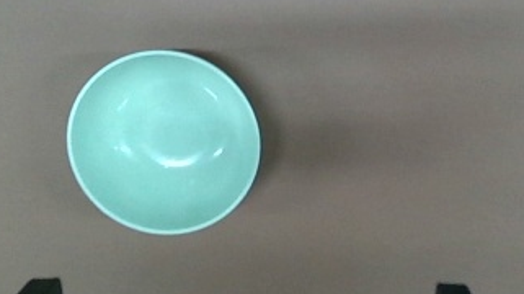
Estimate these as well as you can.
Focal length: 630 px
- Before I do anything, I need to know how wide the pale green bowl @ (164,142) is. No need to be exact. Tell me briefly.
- In reality, the pale green bowl @ (164,142) is 5 in wide.
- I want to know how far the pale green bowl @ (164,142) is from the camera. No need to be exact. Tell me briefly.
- The pale green bowl @ (164,142) lies at roughly 19 in from the camera.
